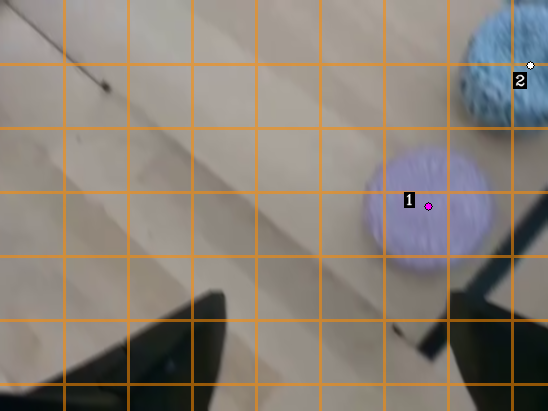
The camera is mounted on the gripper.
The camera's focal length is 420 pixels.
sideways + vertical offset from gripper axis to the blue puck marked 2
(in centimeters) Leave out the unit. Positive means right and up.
10.9, 6.3
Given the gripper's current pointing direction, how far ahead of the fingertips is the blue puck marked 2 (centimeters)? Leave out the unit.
13.2
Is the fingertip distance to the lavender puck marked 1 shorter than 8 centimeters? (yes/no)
No
